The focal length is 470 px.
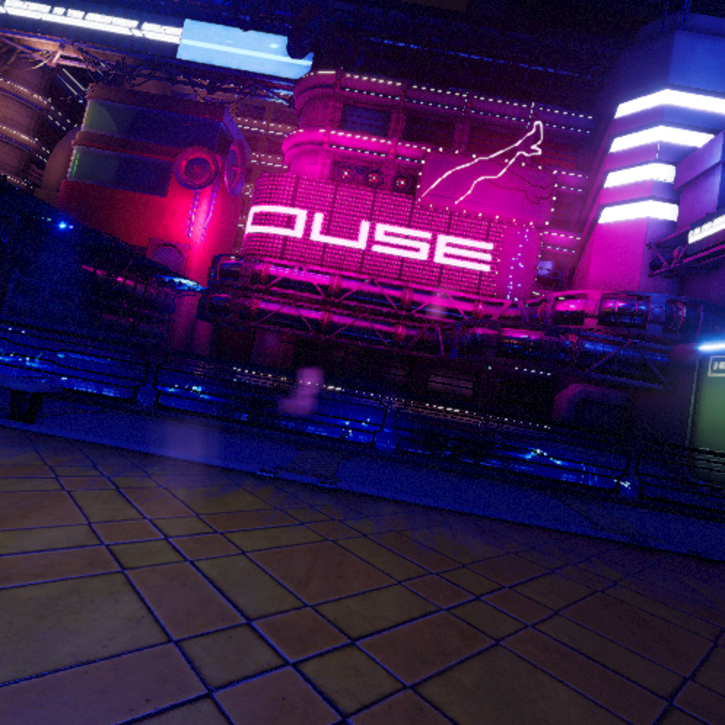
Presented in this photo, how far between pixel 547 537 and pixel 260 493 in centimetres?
353

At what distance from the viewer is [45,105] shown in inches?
2005

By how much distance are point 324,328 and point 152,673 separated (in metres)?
29.5

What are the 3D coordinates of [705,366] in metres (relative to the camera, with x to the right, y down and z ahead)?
(14.64, 0.15, 19.31)

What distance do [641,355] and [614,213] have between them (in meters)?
13.0

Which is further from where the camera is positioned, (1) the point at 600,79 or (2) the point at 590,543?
(1) the point at 600,79

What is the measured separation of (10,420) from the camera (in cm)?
678

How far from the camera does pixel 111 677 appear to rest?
2238mm

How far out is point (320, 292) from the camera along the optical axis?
104 feet

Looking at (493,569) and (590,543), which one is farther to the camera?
(590,543)

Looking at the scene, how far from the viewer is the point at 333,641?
2.81 metres

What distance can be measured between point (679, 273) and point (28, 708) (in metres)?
32.2

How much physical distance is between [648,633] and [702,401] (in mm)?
19773

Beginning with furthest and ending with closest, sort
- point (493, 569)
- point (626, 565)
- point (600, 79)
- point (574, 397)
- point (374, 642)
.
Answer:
point (600, 79) → point (574, 397) → point (626, 565) → point (493, 569) → point (374, 642)

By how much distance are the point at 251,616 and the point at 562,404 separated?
86.2ft

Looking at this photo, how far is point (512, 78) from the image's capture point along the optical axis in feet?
139

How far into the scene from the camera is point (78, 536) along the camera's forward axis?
3.62 m

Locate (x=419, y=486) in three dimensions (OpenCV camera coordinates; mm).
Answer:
(972, 2061, 7920)

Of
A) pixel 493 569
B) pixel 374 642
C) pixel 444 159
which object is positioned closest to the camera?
pixel 374 642

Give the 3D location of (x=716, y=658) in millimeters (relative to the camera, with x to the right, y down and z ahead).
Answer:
(2574, 2136, 3384)

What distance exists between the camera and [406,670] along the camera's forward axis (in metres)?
2.65

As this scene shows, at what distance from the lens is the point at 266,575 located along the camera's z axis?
3495 mm
